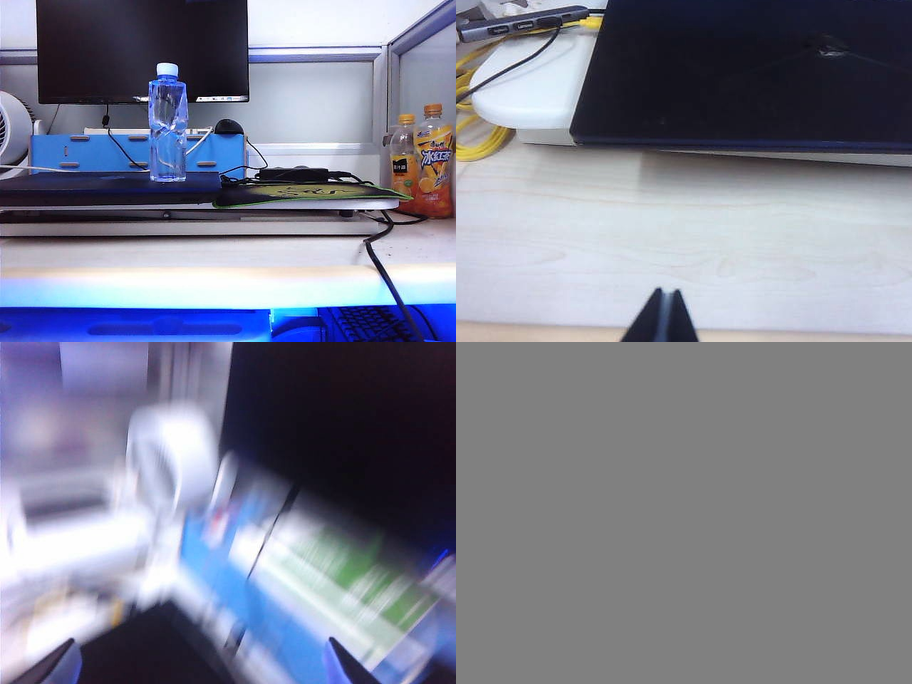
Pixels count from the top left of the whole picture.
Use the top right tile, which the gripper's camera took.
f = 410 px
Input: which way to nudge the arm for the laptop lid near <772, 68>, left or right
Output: Right.
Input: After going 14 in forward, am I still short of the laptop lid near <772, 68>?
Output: No.
